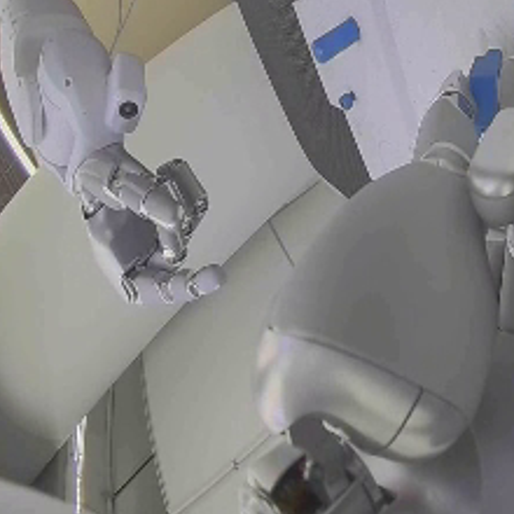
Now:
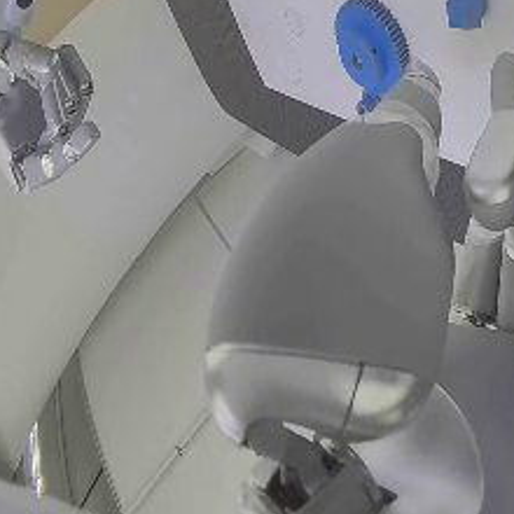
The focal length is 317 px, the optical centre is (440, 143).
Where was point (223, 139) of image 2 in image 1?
[302, 173]
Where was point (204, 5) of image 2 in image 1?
[311, 95]
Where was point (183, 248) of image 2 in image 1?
[257, 274]
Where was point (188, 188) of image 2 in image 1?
[265, 216]
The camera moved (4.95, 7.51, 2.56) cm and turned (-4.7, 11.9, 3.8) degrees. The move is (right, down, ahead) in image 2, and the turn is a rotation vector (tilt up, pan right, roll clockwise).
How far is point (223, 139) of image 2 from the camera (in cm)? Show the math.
In image 1: (302, 173)
Lens distortion: too large to triangulate
Depth ≈ 125.7 cm
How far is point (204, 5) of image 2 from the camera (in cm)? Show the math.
In image 1: (311, 95)
Lens distortion: too large to triangulate
Depth ≈ 33.3 cm
